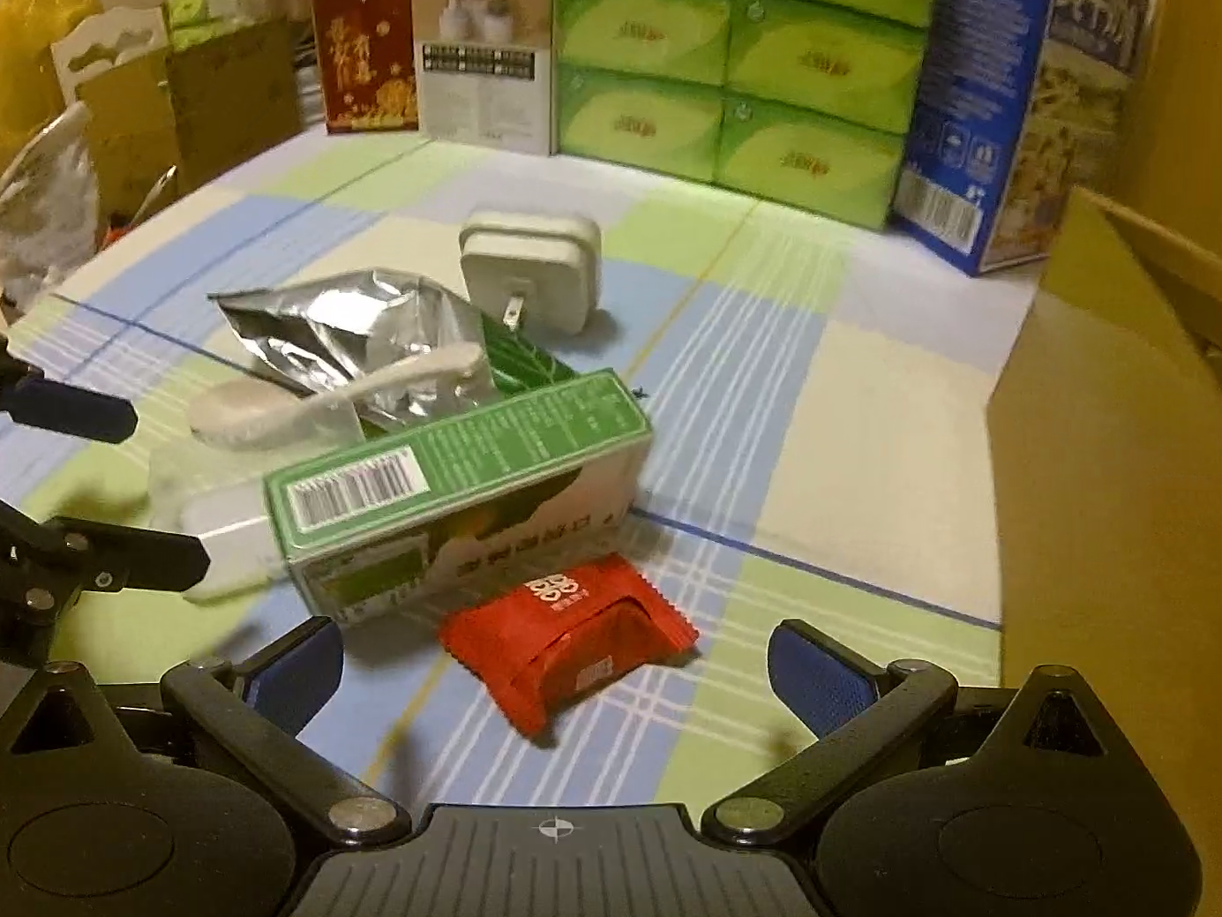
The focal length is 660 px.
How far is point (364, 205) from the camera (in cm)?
42.8
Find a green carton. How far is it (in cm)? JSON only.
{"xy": [459, 492], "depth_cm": 17.6}
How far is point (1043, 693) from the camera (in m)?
0.07
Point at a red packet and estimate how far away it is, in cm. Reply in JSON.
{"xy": [569, 639], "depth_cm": 17.8}
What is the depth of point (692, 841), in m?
0.05
